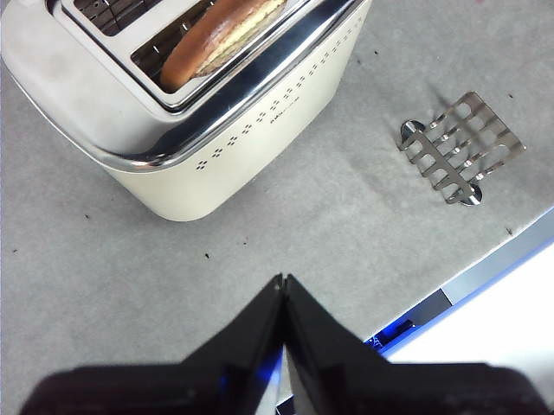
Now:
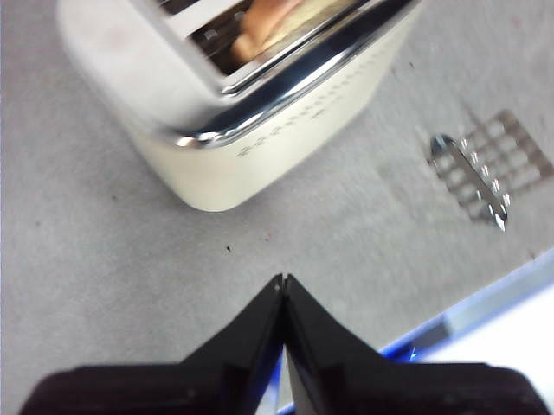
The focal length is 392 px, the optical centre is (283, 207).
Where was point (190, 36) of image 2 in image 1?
[132, 56]
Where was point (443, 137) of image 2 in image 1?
[413, 122]
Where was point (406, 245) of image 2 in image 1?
[383, 234]
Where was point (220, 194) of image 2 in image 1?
[189, 205]
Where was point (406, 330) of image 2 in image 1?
[390, 318]
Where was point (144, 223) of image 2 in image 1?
[121, 239]
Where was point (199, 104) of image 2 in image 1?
[147, 125]
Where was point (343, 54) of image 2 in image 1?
[291, 58]
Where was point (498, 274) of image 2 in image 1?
[476, 254]
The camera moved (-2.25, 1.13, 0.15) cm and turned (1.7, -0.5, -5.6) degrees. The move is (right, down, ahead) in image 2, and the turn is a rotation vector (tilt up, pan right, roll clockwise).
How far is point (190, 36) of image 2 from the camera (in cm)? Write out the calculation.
Same point in image 1: (132, 56)
Lens distortion: small
Corrected for the turn = (132, 56) rotated by (-1.7, 0.5, 5.6) degrees = (152, 56)
Shift in x = 152 − 190 = -38 px
Pixels from centre = 152 − 283 = -131 px
Depth = (focal length × move right − pixels from centre × move ahead) / shift = (392 × (-2.25) − (-131) × 0.15) / (-38) = (-882 − (-19.65)) / (-38) = -862.35 / (-38) = 22.7 cm
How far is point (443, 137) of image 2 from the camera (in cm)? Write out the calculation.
Same point in image 1: (413, 122)
Lens distortion: small
Corrected for the turn = (413, 122) rotated by (-1.7, 0.5, 5.6) degrees = (423, 147)
Shift in x = 423 − 443 = -20 px
Pixels from centre = 423 − 283 = 140 px
Depth = (focal length × move right − pixels from centre × move ahead) / shift = (392 × (-2.25) − 140 × 0.15) / (-20) = (-882 − 21) / (-20) = -903 / (-20) = 45.1 cm
